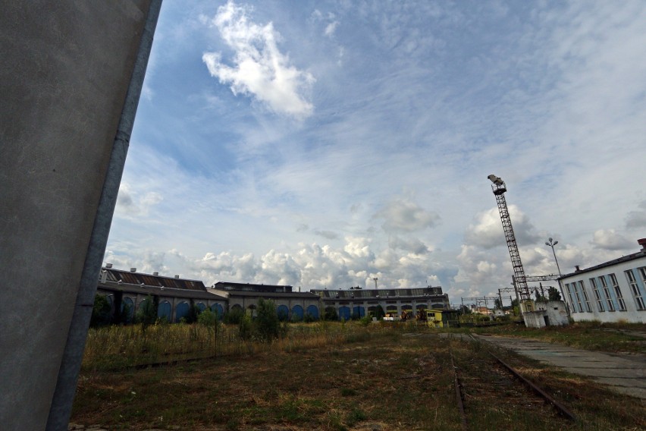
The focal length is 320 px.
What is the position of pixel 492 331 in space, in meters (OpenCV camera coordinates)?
(16.24, 11.15, 30.25)

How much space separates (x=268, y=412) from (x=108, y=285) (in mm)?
33804

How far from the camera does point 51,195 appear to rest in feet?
6.37

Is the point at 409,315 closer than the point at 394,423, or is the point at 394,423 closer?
the point at 394,423

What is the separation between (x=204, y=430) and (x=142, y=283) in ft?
143

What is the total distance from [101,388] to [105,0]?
342 inches

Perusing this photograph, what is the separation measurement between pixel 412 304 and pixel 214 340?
62873 mm

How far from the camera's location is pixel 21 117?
1.85m

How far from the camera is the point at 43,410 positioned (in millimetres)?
1875

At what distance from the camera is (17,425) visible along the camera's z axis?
5.66 feet

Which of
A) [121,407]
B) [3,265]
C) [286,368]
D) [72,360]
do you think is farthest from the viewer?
[286,368]

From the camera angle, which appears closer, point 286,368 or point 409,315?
point 286,368

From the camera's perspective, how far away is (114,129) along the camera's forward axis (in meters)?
2.35

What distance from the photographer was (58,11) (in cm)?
209

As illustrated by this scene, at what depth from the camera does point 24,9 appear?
1.93 m

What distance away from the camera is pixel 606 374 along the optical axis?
8938 mm

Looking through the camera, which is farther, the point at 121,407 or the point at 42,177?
the point at 121,407

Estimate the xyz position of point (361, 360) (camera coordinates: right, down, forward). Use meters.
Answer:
(1.45, 5.52, 11.99)

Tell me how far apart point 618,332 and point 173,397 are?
83.9 ft

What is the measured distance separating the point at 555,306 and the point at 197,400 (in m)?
33.5

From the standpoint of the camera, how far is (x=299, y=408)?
6.16 m

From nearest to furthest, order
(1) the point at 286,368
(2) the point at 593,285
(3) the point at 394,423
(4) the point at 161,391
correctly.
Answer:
(3) the point at 394,423
(4) the point at 161,391
(1) the point at 286,368
(2) the point at 593,285

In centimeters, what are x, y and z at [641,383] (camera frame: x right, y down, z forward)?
(771, 406, 763)
